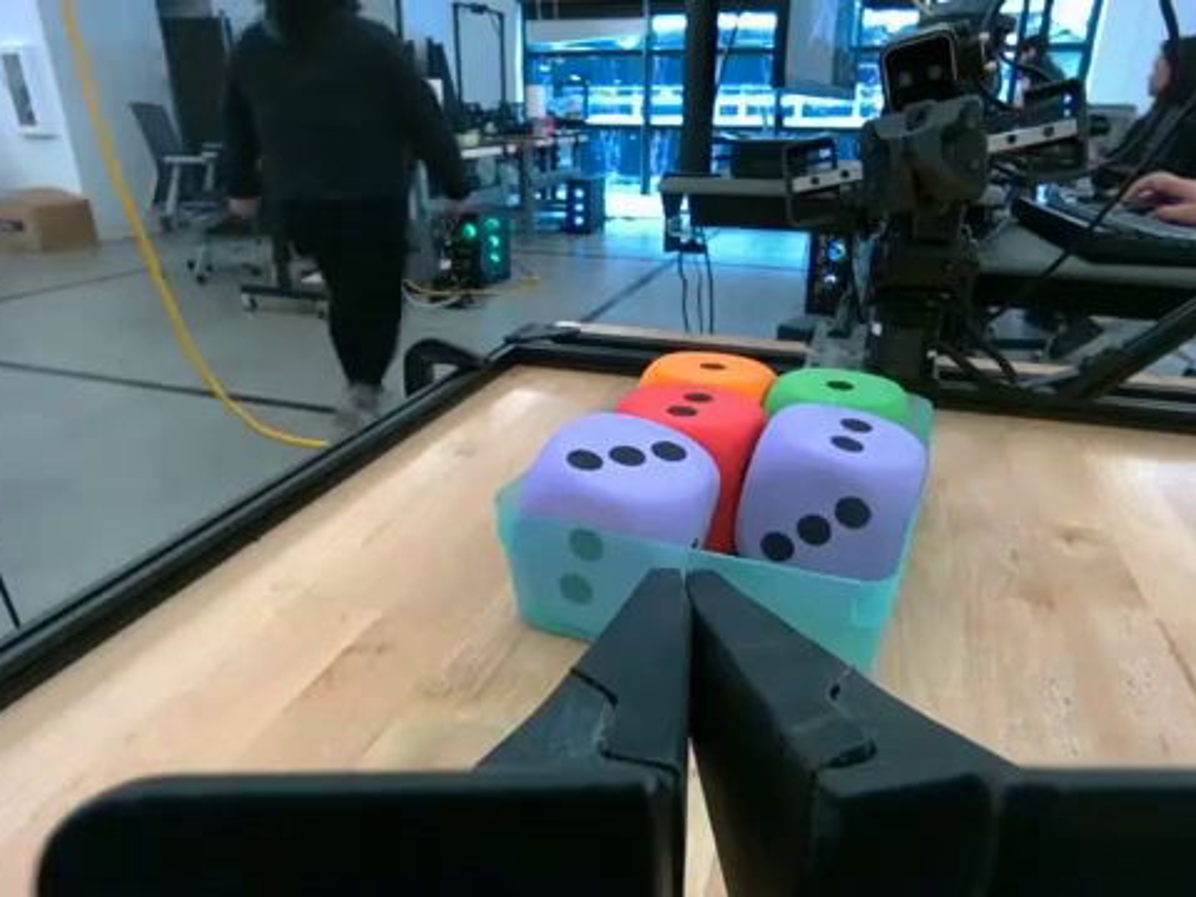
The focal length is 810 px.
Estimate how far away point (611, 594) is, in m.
0.361
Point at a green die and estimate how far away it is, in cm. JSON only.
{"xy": [858, 389], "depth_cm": 48.6}
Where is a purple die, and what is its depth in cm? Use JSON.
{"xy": [835, 477], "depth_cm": 38.5}
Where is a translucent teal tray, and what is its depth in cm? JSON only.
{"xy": [581, 569], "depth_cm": 36.2}
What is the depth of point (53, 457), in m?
2.627
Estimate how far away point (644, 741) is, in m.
0.062
